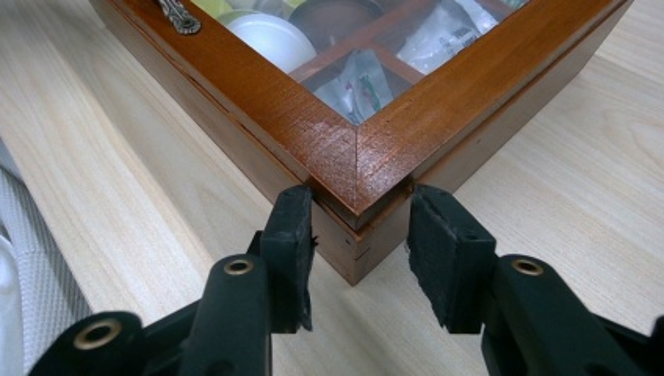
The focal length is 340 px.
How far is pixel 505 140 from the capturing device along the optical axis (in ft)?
0.559

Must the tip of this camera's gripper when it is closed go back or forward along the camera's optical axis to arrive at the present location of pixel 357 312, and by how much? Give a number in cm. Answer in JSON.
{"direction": "forward", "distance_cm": 2.5}

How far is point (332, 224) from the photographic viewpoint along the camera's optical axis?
9.5cm

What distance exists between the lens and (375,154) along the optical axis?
0.088 m

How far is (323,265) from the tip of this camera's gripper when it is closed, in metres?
0.046

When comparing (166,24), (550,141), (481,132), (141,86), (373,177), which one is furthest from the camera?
(141,86)

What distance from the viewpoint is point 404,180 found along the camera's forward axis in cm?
8.6

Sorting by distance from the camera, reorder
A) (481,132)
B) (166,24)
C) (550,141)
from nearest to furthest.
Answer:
(481,132) → (166,24) → (550,141)

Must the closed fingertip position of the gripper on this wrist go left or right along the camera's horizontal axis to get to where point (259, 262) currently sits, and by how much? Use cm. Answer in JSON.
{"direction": "left", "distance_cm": 2.3}

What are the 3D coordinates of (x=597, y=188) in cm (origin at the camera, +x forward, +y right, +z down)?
(16.4, 12.9, 0.1)

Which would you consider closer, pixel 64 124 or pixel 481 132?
pixel 481 132

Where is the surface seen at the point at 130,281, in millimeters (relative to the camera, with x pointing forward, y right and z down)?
(147, -87, 41)

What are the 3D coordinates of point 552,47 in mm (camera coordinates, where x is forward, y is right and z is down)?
(109, 71, -45)

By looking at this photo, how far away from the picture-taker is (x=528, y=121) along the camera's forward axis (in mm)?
185

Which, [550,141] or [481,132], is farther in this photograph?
[550,141]

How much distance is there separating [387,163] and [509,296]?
40mm

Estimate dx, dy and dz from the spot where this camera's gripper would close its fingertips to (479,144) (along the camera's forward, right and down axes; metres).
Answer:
(0.011, 0.045, -0.022)

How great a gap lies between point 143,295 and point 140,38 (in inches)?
4.81

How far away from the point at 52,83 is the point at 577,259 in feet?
1.005

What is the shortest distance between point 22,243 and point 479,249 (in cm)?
24.0

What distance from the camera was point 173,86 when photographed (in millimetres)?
180

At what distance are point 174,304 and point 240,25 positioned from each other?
0.123 meters

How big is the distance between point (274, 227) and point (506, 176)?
139 millimetres

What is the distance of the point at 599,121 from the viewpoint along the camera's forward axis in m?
0.186

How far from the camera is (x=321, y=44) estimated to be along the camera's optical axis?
147 mm

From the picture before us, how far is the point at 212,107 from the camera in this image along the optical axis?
13.3 centimetres
